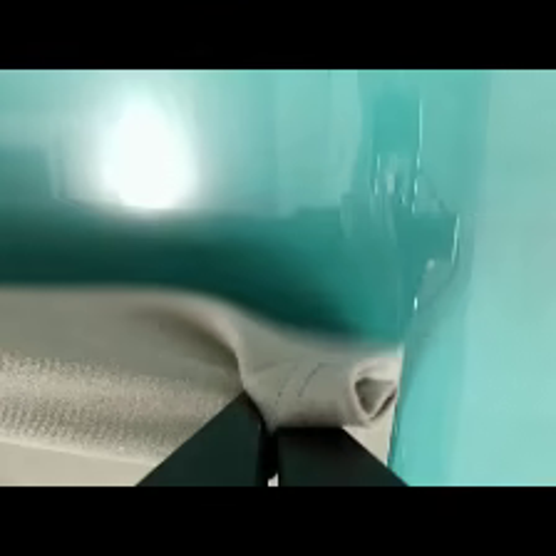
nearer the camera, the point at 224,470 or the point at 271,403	point at 224,470
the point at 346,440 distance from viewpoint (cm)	12.1
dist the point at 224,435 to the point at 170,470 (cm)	2.0
